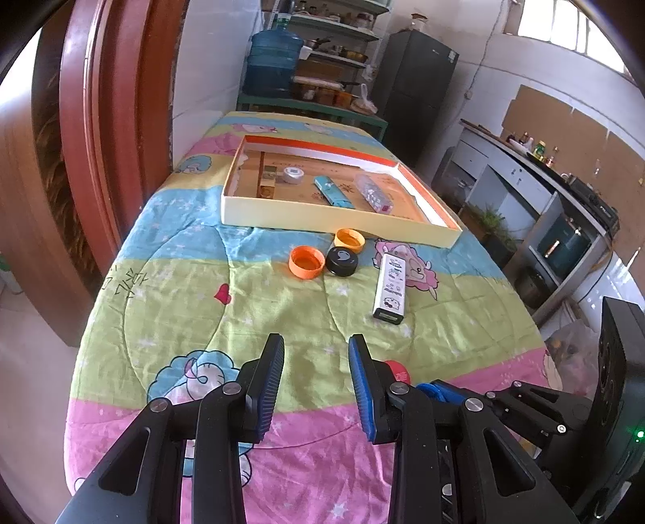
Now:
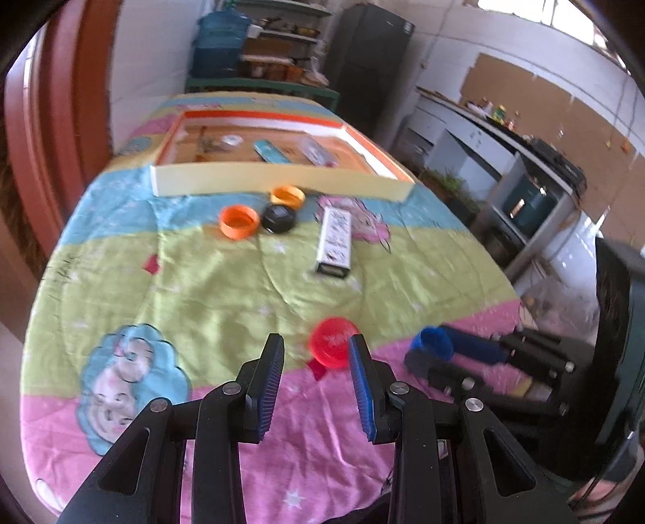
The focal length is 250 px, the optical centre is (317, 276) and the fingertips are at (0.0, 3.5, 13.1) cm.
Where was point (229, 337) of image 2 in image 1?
[298, 371]
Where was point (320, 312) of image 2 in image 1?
[376, 354]
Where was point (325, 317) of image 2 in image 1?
[380, 359]
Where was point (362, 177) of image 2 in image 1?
[416, 224]
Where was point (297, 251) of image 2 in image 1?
[357, 295]
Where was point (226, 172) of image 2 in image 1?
[294, 211]
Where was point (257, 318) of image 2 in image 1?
[323, 356]
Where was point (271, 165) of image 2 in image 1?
[335, 207]
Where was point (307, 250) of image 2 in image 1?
[367, 295]
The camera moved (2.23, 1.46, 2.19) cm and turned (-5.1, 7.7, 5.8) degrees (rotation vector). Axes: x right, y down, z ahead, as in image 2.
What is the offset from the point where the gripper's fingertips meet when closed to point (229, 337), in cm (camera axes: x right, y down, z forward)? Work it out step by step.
Match in image 1: (298, 371)
Lens distortion: too large to triangulate
Depth by eye ≈ 13.2 cm
Right of the camera ≈ -5.0 cm
Down from the camera ≈ 3.5 cm
Offset = (right, down, depth) - fingertips = (-5.0, 3.5, 13.2) - (0.0, 3.5, 13.1) = (-5.0, 0.0, 0.1) cm
Between the fingers? maybe
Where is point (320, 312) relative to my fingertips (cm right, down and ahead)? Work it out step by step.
Match in image 1: (376, 354)
Lens distortion: too large to triangulate
Depth by eye ≈ 16.1 cm
Right of the camera = (x - centre x) × depth / focal length = (320 - 317) × 16.1 / 250 = 0.2 cm
Down from the camera = (y - centre y) × depth / focal length = (312 - 276) × 16.1 / 250 = 2.3 cm
Offset = (right, down, depth) - fingertips = (0.2, 2.3, 16.1) - (0.0, 3.5, 13.1) = (0.2, -1.2, 3.0) cm
Between the fingers? no
